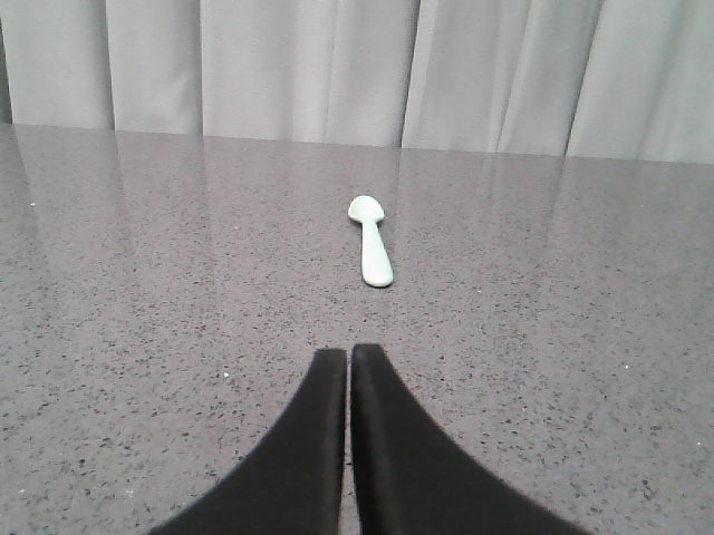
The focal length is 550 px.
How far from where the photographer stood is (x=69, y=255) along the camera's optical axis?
41.0 cm

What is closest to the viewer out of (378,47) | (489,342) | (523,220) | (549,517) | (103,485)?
(549,517)

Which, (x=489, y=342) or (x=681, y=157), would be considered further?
(x=681, y=157)

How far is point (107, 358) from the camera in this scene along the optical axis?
302 mm

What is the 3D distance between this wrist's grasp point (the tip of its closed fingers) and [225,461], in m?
0.147

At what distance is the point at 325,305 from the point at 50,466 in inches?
7.07

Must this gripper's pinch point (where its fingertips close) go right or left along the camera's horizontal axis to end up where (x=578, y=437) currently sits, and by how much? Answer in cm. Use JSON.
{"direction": "right", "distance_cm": 11.2}

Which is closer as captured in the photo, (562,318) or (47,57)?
(562,318)

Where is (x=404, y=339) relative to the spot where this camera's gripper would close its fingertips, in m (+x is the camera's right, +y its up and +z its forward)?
(0.036, -0.028, 0.213)

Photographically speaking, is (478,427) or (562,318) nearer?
(478,427)

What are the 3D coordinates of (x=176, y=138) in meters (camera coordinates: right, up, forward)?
(-0.222, 0.140, 0.730)

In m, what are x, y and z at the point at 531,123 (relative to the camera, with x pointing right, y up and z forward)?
(0.254, 0.164, 0.749)

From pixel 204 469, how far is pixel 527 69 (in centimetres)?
65.1

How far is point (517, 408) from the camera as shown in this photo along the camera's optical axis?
283 mm

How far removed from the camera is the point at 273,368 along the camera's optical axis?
30.1cm

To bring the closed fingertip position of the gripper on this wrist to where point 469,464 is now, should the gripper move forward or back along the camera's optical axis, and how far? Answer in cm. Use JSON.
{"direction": "back", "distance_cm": 4.6}

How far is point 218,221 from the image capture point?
0.487 metres

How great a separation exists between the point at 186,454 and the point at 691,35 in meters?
0.786

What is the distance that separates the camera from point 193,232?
46.0 cm

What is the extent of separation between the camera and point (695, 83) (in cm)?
73.3

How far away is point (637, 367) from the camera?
0.321m

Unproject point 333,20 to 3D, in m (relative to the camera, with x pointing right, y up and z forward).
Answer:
(-0.015, 0.286, 0.705)

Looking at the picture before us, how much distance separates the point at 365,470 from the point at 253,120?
0.709 m

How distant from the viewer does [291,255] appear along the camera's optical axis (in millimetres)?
430

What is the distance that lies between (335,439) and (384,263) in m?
0.329

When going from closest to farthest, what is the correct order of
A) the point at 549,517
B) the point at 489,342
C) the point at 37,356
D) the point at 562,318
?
the point at 549,517
the point at 37,356
the point at 489,342
the point at 562,318

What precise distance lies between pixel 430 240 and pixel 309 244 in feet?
0.345
